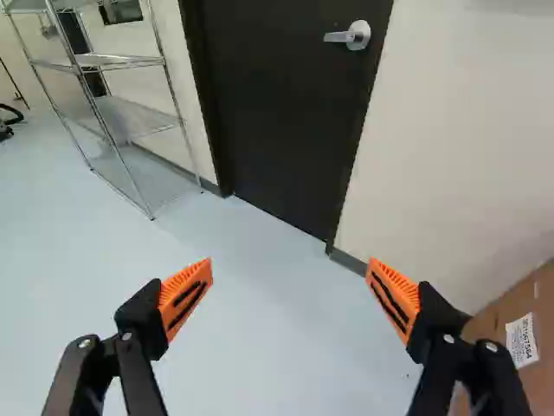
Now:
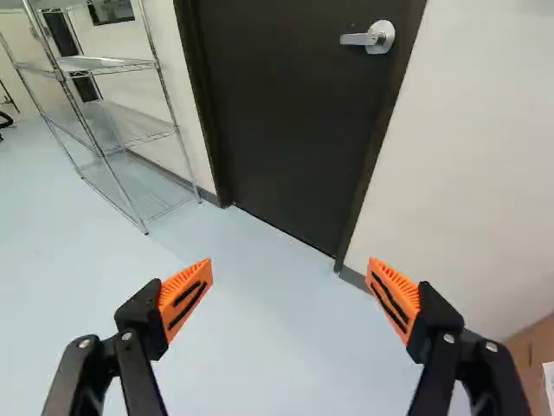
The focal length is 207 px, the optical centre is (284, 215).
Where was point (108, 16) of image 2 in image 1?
[116, 16]
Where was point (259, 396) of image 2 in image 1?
[251, 357]
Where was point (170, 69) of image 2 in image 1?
[176, 65]
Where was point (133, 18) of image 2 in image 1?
[141, 18]
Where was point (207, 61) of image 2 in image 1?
[209, 58]
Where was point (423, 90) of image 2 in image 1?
[395, 81]
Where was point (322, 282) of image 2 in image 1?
[313, 263]
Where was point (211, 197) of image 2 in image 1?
[213, 187]
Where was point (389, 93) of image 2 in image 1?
[366, 84]
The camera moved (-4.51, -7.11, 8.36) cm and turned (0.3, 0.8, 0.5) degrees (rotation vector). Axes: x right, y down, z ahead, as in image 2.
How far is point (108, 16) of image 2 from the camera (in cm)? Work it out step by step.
In image 1: (116, 16)
Lens distortion: too large to triangulate
Estimated depth ≈ 106.3 cm
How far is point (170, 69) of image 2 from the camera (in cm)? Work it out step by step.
In image 1: (176, 65)
Lens distortion: small
Corrected for the turn = (176, 65) rotated by (-0.3, -0.8, -0.5) degrees = (171, 66)
Parallax in y = 66 - 69 = -3 px, too small to triangulate
Estimated depth ≈ 100.5 cm
